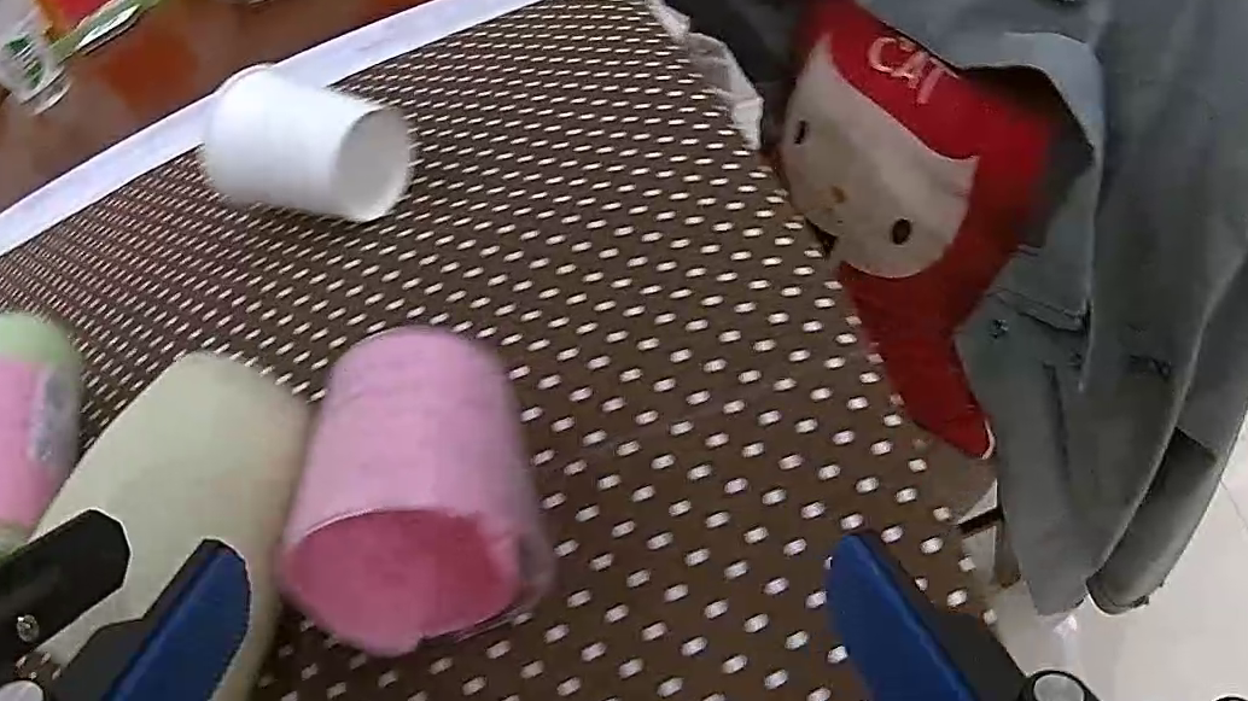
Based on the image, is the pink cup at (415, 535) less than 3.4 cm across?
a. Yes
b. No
b. No
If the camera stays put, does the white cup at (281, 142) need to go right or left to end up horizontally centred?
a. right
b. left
a. right
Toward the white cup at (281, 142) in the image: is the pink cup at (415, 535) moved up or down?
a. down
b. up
b. up
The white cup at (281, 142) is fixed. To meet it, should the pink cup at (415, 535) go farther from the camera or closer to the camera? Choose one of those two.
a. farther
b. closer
a. farther
